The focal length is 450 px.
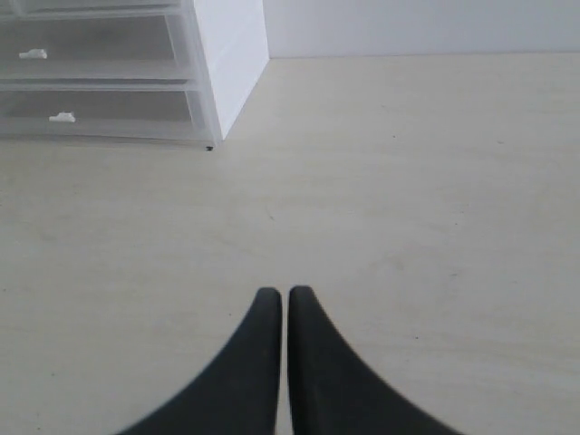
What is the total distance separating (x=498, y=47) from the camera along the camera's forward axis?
60.1 cm

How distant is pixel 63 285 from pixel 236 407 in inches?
13.35

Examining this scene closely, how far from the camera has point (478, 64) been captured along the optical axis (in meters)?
0.590

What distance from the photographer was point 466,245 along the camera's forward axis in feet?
1.136

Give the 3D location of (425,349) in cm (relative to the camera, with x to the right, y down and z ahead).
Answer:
(8.6, 9.4, 28.2)

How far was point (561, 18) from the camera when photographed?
56.3 cm

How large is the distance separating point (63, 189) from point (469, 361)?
40.2 cm

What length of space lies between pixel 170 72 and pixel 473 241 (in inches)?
12.85

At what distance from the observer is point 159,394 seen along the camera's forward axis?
27.7cm

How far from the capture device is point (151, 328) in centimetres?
31.5

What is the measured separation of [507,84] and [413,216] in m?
0.272

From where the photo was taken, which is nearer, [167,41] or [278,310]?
[278,310]

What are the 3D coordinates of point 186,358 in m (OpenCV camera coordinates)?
(-0.067, 0.104, 0.294)

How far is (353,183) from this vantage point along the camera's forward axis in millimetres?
421

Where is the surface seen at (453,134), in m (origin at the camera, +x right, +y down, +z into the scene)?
(0.173, -0.067, 0.468)

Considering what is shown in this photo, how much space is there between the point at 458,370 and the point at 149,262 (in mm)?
242

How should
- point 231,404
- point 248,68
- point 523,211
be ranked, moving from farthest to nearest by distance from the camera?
point 248,68 > point 523,211 > point 231,404

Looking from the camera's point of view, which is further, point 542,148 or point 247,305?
point 542,148

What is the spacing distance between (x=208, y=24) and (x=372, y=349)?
0.345 meters

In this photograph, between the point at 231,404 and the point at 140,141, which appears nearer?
the point at 231,404

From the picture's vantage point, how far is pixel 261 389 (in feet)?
0.233

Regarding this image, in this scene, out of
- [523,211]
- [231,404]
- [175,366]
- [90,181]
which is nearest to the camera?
[231,404]

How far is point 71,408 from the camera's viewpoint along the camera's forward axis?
276 mm
